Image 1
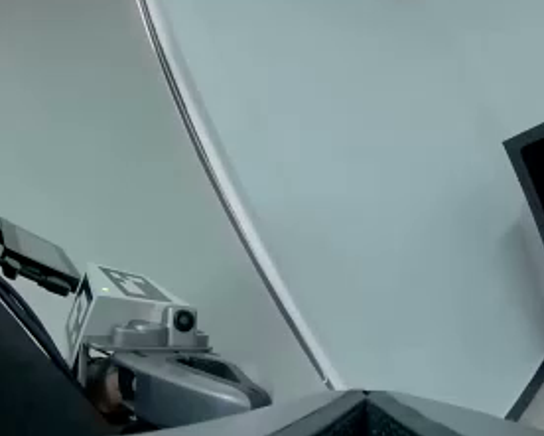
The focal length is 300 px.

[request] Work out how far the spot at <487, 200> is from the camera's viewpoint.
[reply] about 37.9 inches
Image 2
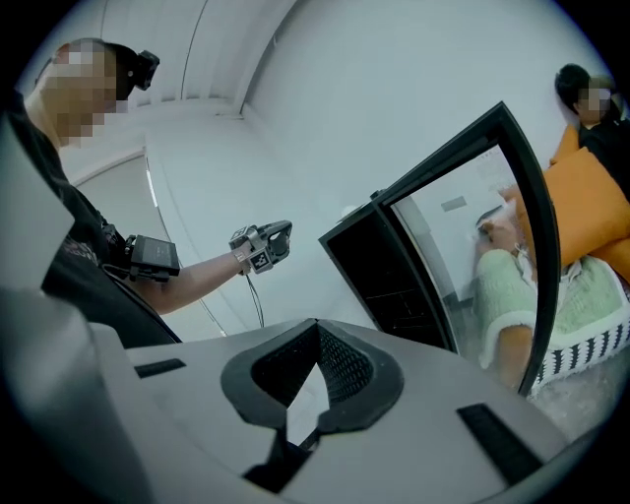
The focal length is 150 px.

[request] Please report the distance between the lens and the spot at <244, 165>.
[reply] about 40.5 inches
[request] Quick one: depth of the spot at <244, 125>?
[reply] about 47.8 inches
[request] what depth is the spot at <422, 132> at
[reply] about 22.8 inches
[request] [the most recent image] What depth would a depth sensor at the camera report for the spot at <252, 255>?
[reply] about 14.9 inches
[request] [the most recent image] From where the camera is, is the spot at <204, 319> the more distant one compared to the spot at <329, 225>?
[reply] no
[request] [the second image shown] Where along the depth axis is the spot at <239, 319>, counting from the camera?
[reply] about 26.8 inches
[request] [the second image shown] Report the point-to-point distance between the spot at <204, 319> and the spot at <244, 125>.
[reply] about 70.2 inches
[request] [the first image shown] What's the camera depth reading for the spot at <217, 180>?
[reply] about 32.2 inches
